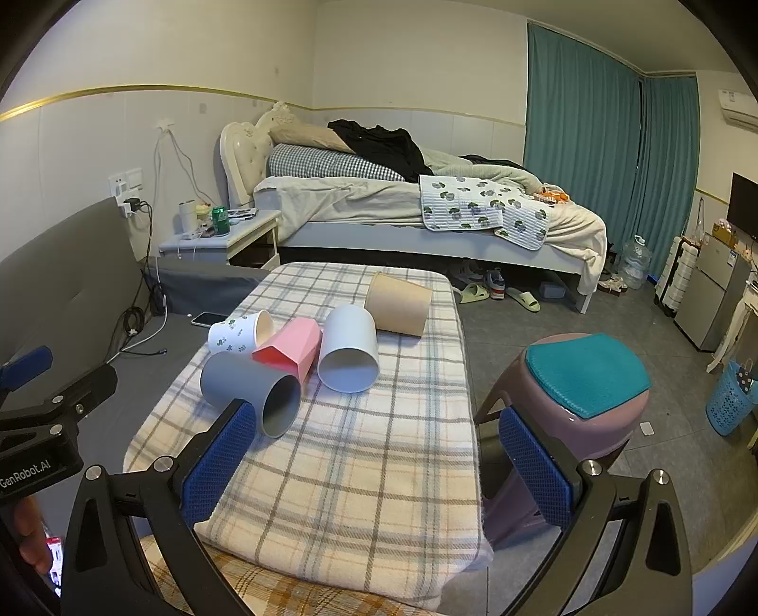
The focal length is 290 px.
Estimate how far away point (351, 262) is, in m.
1.550
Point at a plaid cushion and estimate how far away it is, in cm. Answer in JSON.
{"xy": [298, 161], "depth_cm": 144.1}
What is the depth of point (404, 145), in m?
1.440
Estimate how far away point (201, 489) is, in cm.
6.1
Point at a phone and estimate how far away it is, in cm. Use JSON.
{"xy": [203, 319], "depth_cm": 78.6}
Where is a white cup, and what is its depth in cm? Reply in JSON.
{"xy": [238, 334], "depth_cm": 34.1}
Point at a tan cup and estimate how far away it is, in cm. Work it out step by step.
Pixel: (398, 304)
Opposite edges: (366, 297), (427, 313)
Size in pixels = sqrt((427 - 366)^2 + (313 - 297)^2) = 63 px
Actual size: about 8.7 cm
Depth = focal length * actual size / size in pixels = 290 * 8.7 / 63 = 40.0 cm
